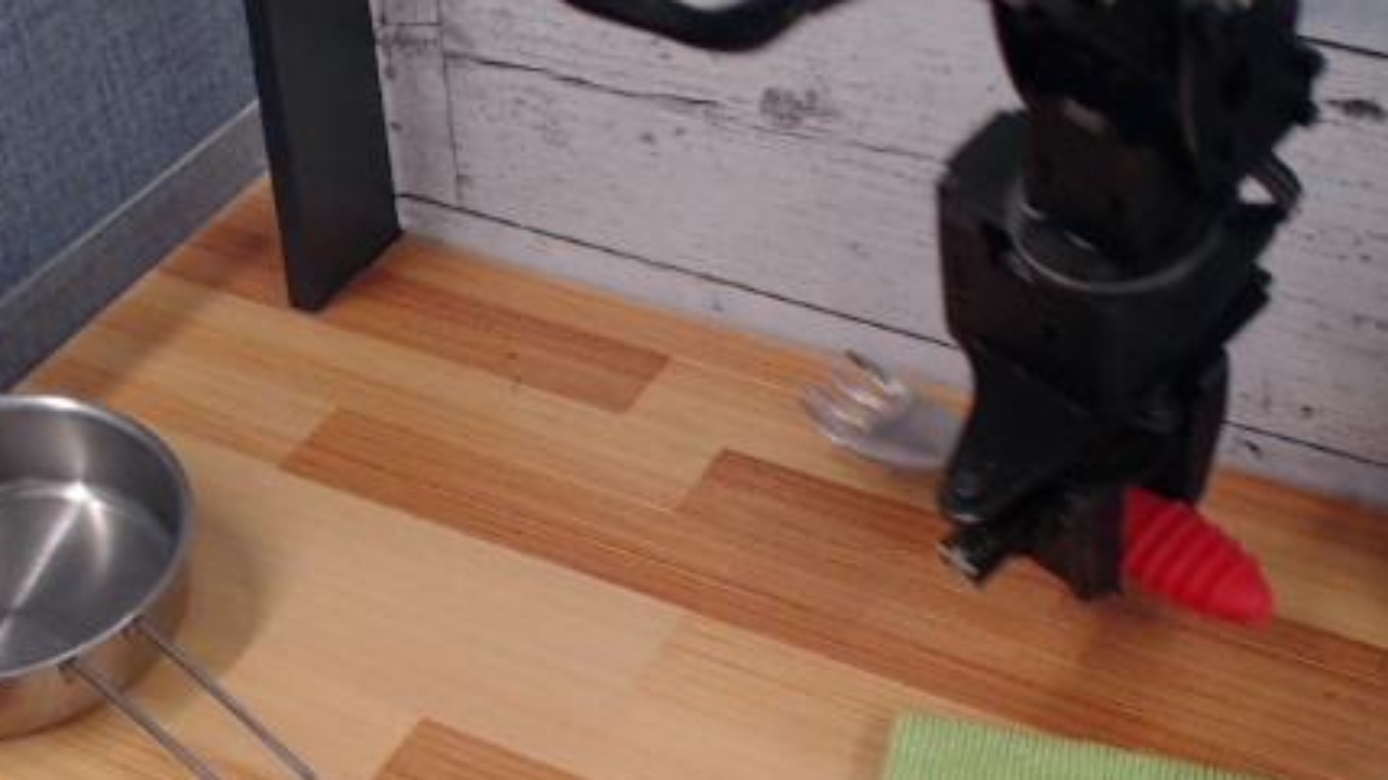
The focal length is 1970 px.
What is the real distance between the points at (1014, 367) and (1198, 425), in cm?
5.0
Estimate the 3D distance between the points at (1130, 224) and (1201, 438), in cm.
9.6
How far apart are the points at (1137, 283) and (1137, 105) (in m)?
0.036
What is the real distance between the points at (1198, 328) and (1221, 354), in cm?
1.6
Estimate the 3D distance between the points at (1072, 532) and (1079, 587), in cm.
2.9
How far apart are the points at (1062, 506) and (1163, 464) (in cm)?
5.5
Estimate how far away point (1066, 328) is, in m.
0.397
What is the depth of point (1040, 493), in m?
0.424
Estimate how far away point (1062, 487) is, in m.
0.420
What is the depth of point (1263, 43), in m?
0.336
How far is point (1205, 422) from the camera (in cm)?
44.3
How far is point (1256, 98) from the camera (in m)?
0.347
